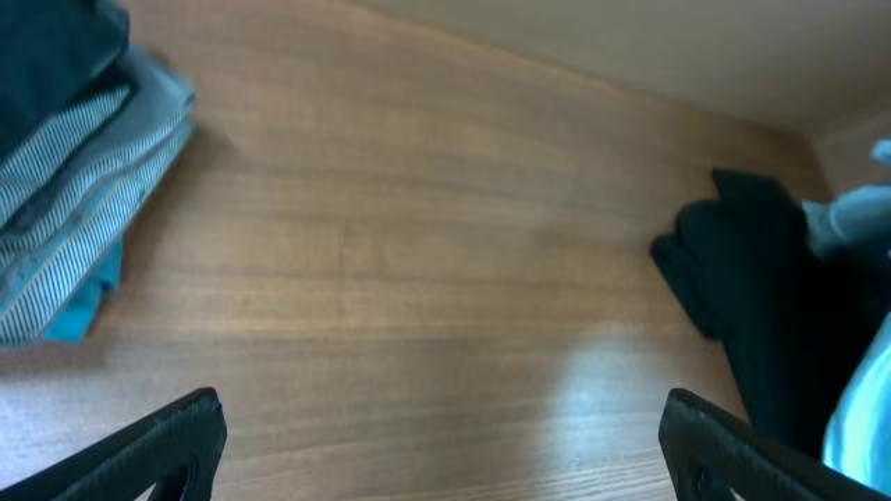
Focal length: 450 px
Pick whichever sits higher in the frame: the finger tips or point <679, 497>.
the finger tips
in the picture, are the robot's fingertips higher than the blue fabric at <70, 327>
no
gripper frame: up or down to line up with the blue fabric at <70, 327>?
down
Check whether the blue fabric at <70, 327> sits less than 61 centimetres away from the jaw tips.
yes
